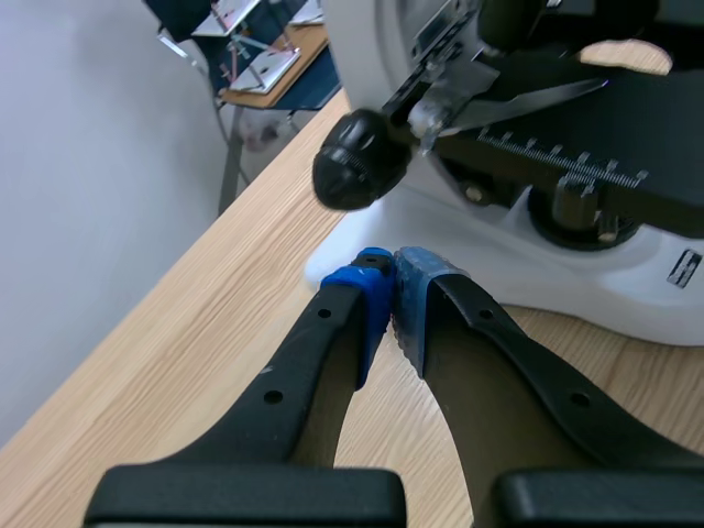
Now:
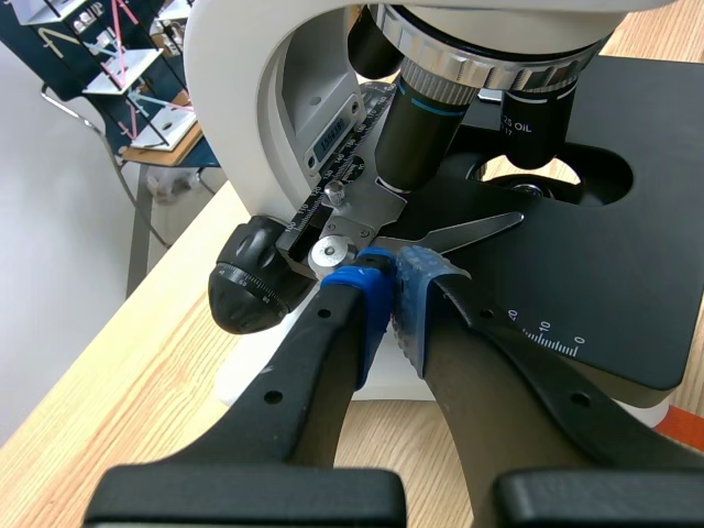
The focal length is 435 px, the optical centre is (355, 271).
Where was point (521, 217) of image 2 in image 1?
[605, 82]
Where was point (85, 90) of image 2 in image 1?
[194, 32]
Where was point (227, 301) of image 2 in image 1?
[328, 177]
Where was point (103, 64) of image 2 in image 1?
[214, 6]
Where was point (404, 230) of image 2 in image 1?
[493, 96]
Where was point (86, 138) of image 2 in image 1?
[191, 79]
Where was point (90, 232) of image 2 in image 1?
[188, 168]
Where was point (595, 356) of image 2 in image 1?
[654, 187]
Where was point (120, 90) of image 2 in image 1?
[225, 32]
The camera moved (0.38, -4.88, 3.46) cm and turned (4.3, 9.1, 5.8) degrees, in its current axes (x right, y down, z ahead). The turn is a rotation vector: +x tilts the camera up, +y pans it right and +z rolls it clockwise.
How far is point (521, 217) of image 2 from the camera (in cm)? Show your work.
Match in image 1: (605, 82)
Lens distortion: small
Corrected for the turn = (605, 82) rotated by (-4.3, -9.1, -5.8) degrees = (498, 113)
Disparity in y = 113 - 217 = -104 px
Pixels from centre = 113 - 271 = -158 px
Depth = (focal length * move down - pixels from centre * move ahead) / disparity = (435 * (-4.88) - (-158) * 3.46) / (-104) = (-2122.8 - (-546.68)) / (-104) = -1576.12 / (-104) = 15.2 cm
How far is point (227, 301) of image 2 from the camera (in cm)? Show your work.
Match in image 1: (328, 177)
Lens distortion: small
Corrected for the turn = (328, 177) rotated by (-4.3, -9.1, -5.8) degrees = (250, 216)
Disparity in y = 216 - 301 = -85 px
Pixels from centre = 216 - 271 = -55 px
Depth = (focal length * move down - pixels from centre * move ahead) / disparity = (435 * (-4.88) - (-55) * 3.46) / (-85) = (-2122.8 - (-190.3)) / (-85) = -1932.5 / (-85) = 22.7 cm
